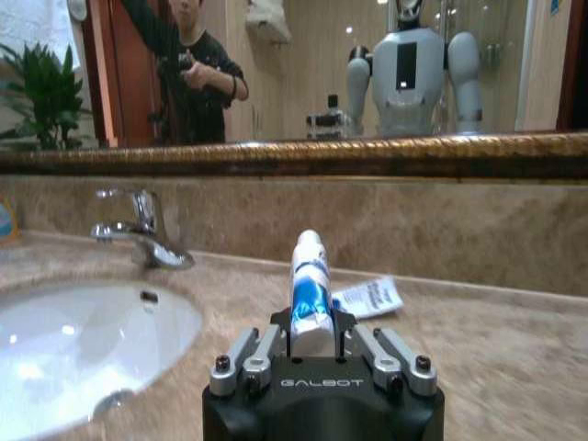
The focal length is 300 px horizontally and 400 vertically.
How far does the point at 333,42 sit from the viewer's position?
293.0 centimetres

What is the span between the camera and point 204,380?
1.032 feet

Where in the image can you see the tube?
[310,280]

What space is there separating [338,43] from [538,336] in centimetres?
293.8

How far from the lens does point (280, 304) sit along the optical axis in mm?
452

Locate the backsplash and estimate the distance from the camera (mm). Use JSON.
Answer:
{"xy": [413, 232], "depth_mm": 497}

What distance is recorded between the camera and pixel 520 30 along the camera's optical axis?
1896mm

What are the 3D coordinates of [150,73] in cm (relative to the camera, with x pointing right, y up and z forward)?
(-110.0, 86.4, 224.1)

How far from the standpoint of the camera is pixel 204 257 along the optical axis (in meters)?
0.642

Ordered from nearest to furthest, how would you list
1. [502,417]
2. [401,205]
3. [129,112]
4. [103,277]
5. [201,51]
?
1. [502,417]
2. [401,205]
3. [103,277]
4. [201,51]
5. [129,112]

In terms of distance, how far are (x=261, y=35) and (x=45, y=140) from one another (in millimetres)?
1927

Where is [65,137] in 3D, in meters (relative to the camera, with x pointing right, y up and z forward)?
(-0.830, 0.239, 1.069)

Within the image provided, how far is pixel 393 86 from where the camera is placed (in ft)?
4.045

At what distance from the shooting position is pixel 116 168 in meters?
0.721

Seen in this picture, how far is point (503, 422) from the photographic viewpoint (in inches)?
9.95

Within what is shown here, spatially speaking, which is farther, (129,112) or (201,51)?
(129,112)

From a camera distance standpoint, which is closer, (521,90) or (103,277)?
(103,277)

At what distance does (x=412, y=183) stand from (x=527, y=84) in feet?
6.015

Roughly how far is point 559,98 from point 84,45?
2336mm
